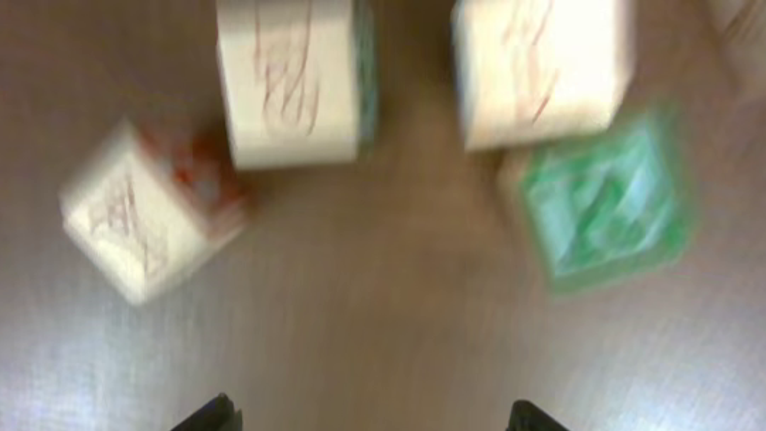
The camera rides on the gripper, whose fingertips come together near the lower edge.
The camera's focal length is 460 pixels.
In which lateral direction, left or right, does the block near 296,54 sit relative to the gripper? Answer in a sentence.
Aligning the TCP with the block near 296,54 requires a shift to the left.
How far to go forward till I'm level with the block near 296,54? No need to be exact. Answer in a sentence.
The forward offset of the block near 296,54 from the gripper's fingertips along the gripper's pointing direction is 0.04 metres.
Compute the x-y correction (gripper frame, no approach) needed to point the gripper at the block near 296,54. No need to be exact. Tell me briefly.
Move 0.02 metres left and 0.07 metres up.
